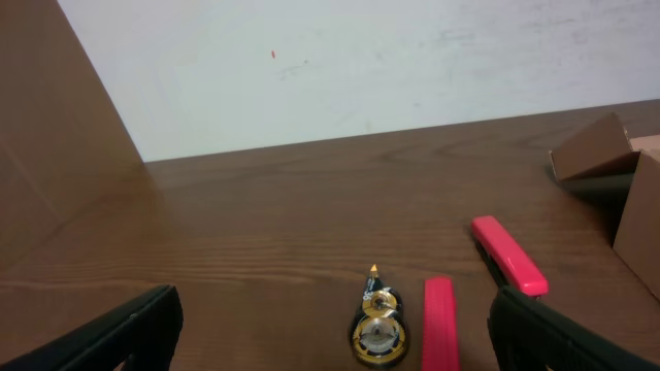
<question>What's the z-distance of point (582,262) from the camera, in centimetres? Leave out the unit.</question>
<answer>29</answer>
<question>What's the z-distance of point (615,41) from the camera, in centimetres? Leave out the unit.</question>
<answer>49</answer>
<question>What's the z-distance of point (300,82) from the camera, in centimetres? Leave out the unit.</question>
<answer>60</answer>
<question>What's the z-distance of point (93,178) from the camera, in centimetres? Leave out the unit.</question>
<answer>62</answer>
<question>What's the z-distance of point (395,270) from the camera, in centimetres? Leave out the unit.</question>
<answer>33</answer>
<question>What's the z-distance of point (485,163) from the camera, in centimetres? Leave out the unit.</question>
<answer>46</answer>
